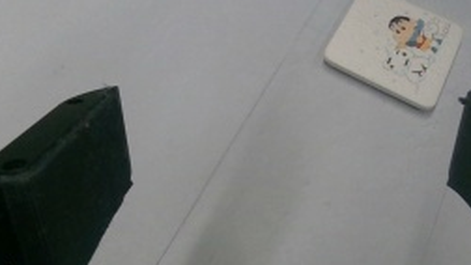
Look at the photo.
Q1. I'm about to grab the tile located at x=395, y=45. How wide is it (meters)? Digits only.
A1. 0.058

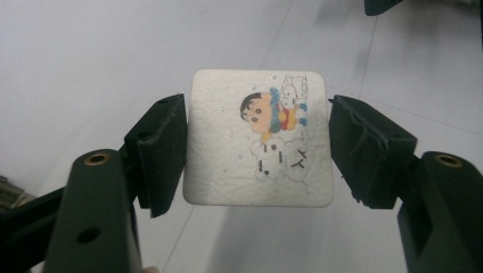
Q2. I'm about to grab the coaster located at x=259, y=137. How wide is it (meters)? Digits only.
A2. 0.053

